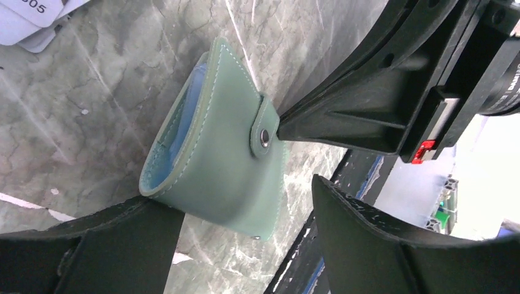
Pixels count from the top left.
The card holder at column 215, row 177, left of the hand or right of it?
left
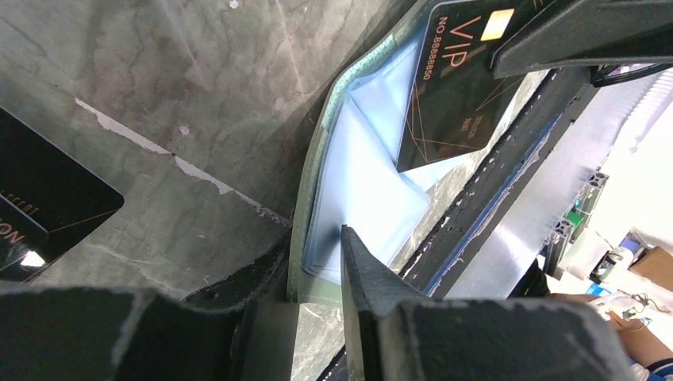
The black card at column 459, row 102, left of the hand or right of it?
right
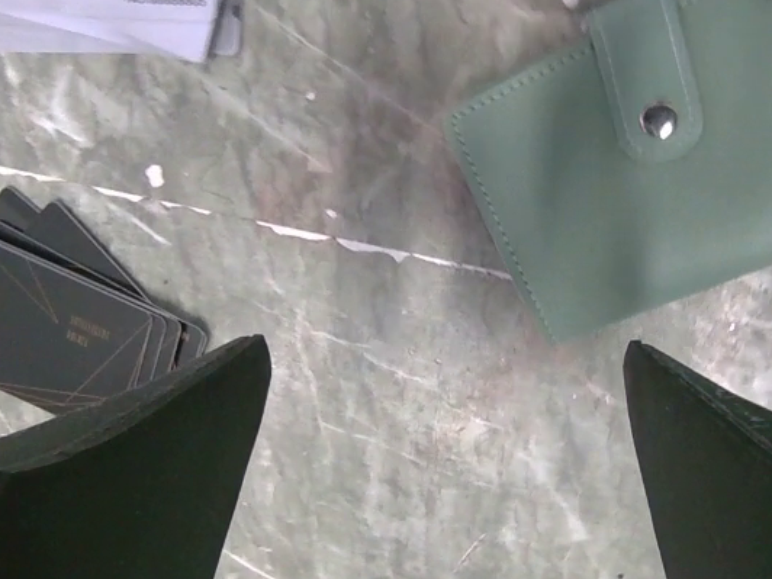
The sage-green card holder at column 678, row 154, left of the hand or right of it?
right
